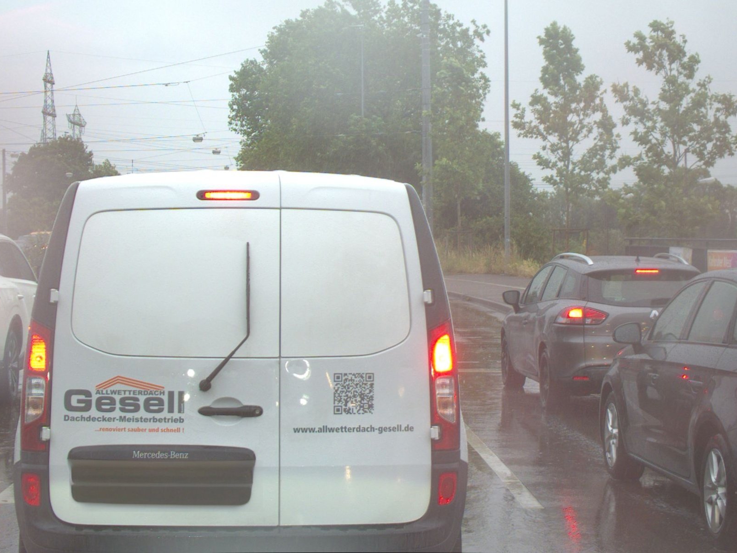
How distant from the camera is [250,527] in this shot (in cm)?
571

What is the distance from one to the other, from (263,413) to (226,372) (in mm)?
199

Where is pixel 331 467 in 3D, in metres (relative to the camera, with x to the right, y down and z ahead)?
(-0.13, 0.69, 5.76)

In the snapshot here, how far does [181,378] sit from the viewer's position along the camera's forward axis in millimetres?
5759

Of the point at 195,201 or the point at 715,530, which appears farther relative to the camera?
the point at 715,530

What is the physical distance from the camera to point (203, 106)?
226 inches

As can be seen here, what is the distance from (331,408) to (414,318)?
0.45 meters

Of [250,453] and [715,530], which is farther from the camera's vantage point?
[715,530]

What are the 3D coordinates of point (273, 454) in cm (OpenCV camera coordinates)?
(-35, 64, 574)

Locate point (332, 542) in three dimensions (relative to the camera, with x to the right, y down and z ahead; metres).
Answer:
(-0.13, 0.95, 5.69)

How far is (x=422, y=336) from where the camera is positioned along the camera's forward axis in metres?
5.85

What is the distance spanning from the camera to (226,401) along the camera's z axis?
575cm

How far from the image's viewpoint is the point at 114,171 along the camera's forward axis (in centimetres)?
573

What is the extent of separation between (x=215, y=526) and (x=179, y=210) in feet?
3.80

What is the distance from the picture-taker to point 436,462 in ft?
19.0

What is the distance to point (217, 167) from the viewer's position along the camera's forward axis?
5.79m

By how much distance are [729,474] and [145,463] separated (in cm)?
335

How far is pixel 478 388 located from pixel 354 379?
0.46 meters

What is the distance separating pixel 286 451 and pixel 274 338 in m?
0.41

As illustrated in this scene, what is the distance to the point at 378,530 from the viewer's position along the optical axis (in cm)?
579
